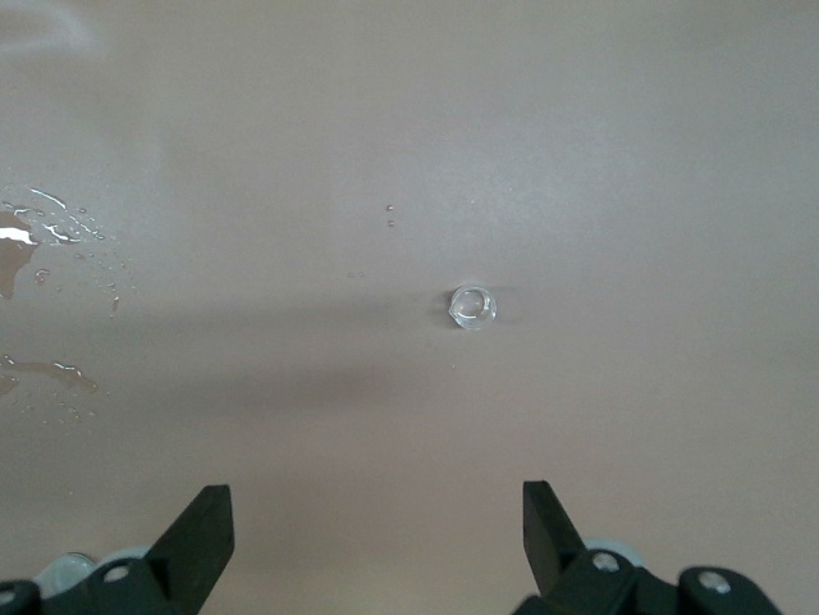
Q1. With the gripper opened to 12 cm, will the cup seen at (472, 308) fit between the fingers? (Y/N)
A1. Y

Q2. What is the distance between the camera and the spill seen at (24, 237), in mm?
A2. approximately 623 mm

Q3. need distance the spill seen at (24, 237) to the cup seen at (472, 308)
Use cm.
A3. approximately 58 cm

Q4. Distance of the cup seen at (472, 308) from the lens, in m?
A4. approximately 0.63 m

